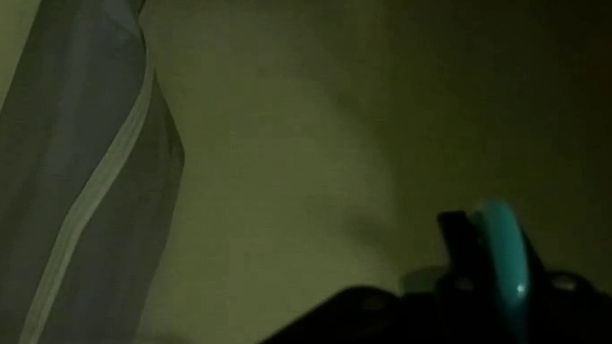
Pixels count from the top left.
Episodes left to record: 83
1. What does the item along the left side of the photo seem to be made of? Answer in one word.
Fabric
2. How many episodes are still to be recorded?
83 episodes
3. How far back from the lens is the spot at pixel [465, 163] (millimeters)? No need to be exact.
1080 millimetres.
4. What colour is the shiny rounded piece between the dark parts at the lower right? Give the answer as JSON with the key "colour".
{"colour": "teal"}
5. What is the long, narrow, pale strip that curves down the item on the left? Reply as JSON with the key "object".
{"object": "zipper or trim strip"}
